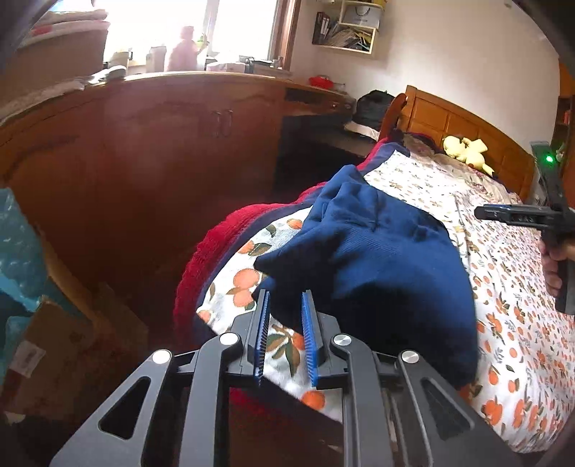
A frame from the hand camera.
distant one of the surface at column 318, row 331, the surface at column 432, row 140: the surface at column 432, row 140
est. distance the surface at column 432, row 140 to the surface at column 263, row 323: 198.8 centimetres
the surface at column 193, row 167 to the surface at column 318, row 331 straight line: 71.1 centimetres
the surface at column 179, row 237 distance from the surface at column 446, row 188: 106.0 centimetres
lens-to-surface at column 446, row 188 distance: 72.2 centimetres
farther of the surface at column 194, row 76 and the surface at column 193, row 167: the surface at column 193, row 167
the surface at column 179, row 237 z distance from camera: 71.2 centimetres
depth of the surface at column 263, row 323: 8.8 centimetres
